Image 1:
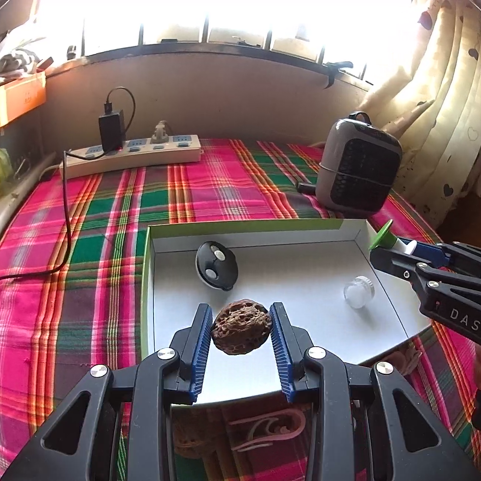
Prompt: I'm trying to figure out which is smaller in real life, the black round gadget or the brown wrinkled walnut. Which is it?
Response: The brown wrinkled walnut.

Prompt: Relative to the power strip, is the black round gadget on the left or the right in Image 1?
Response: Right.

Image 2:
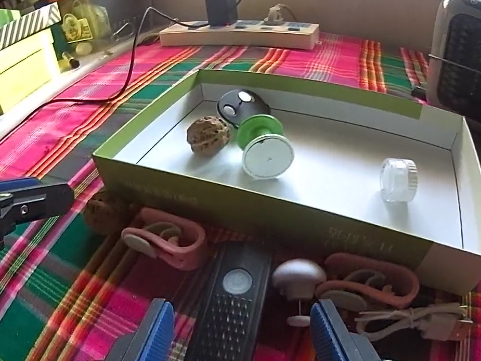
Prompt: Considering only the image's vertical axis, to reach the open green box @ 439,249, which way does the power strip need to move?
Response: Down.

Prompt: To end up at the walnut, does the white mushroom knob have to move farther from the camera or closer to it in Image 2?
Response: Farther.

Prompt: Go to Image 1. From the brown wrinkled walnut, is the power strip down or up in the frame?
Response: Up.

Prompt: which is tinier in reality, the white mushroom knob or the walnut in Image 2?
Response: The white mushroom knob.

